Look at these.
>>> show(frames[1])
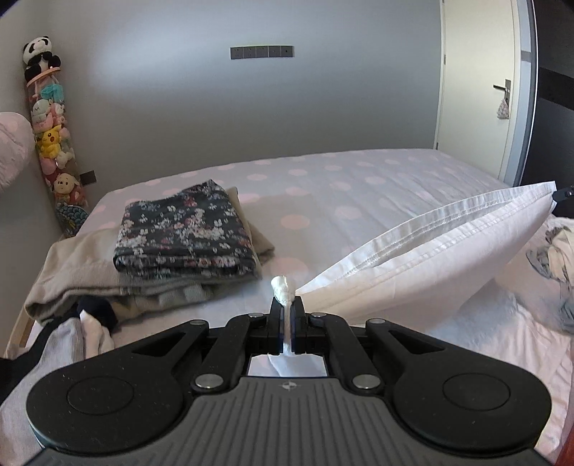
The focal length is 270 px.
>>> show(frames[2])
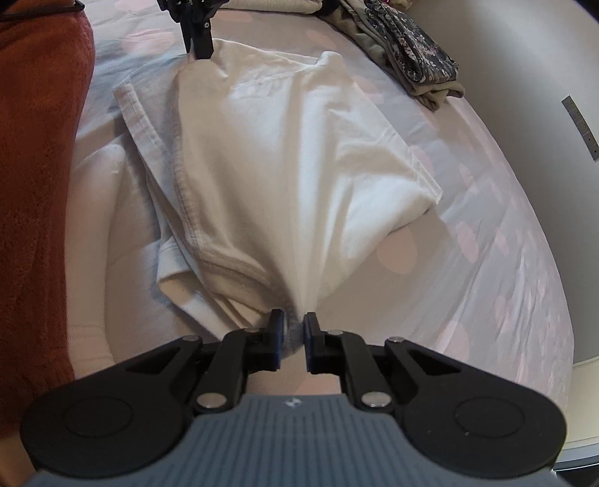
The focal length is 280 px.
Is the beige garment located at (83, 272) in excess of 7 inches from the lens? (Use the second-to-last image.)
yes

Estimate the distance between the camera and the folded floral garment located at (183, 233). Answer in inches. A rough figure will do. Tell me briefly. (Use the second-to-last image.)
17 inches.

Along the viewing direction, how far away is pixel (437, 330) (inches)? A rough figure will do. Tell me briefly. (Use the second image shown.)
Pixel (437, 330) sits about 11 inches away.

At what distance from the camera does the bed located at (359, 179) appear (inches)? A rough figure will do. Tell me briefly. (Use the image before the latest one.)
About 34 inches from the camera.

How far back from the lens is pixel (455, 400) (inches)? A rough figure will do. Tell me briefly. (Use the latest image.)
The depth is 2 inches.

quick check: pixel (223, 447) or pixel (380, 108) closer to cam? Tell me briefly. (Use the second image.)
pixel (223, 447)

